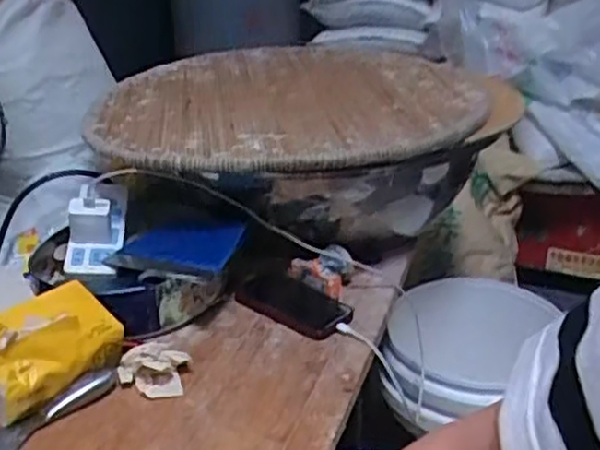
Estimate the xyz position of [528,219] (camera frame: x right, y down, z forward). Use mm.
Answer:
(557, -12, 1783)

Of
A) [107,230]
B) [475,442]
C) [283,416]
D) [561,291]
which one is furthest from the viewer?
[561,291]

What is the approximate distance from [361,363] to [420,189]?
324 mm

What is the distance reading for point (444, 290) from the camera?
122.7 cm

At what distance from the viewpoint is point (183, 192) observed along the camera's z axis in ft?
3.420

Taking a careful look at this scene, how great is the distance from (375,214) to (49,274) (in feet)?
1.556

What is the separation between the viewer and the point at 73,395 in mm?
783

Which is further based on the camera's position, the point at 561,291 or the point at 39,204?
the point at 561,291

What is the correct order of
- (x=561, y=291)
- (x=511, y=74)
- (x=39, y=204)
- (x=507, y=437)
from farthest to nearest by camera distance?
(x=561, y=291)
(x=511, y=74)
(x=39, y=204)
(x=507, y=437)

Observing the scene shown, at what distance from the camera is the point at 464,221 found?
1.664 meters

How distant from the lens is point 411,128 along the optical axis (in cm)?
95.7

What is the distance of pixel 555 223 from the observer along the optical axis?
1815 mm

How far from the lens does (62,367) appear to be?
0.775 m

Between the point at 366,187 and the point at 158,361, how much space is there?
38.6 cm

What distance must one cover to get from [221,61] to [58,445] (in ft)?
2.261

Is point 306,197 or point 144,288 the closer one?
point 144,288

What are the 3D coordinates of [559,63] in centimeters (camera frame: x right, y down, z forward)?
(59.7, -37.2, 168.3)

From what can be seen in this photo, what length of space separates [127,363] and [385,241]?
0.422 metres

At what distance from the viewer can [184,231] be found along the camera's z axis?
98.5 cm

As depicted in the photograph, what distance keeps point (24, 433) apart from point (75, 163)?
2.154ft

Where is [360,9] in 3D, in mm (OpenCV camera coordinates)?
(144, -512, 1728)

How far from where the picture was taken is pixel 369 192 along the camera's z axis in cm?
103.5

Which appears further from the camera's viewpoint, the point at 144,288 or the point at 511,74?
the point at 511,74
